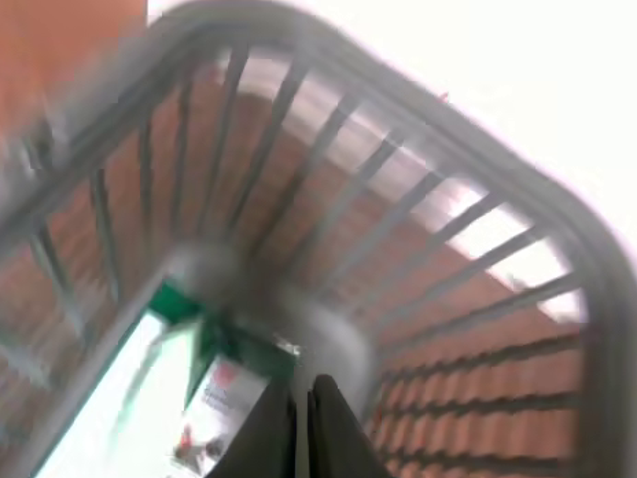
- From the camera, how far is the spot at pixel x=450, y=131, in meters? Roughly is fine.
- The camera sees the spot at pixel x=450, y=131 at a depth of 0.26m.
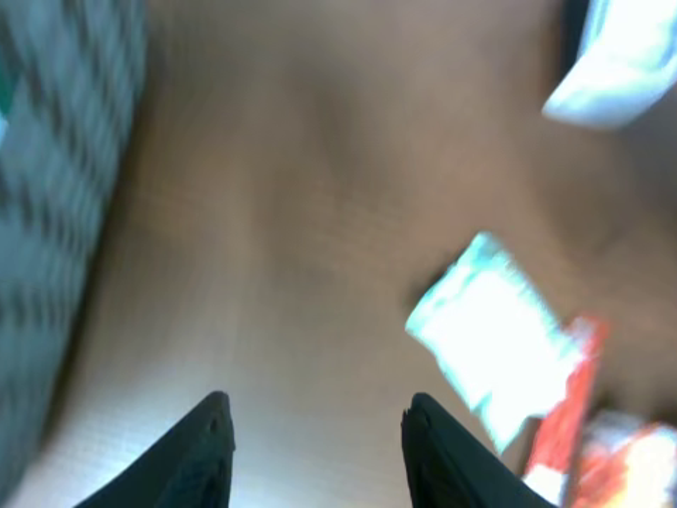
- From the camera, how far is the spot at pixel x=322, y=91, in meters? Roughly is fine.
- The camera sees the spot at pixel x=322, y=91 at a depth of 0.35m.
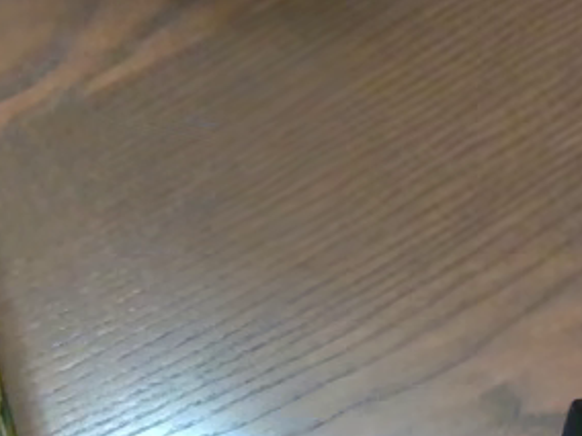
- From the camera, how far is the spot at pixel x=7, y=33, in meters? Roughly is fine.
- The camera sees the spot at pixel x=7, y=33 at a depth of 0.26m.
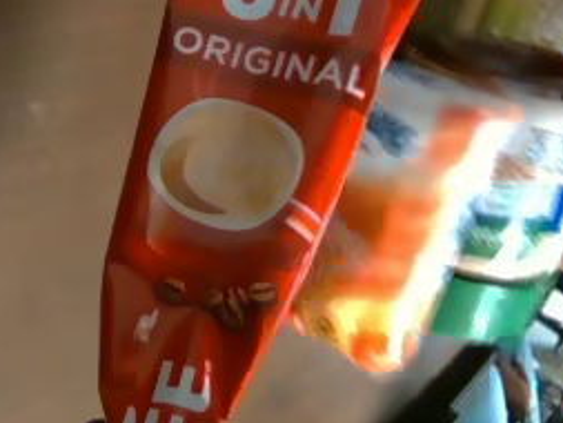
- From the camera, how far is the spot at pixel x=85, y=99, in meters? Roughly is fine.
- The camera sees the spot at pixel x=85, y=99 at a depth of 0.13m.
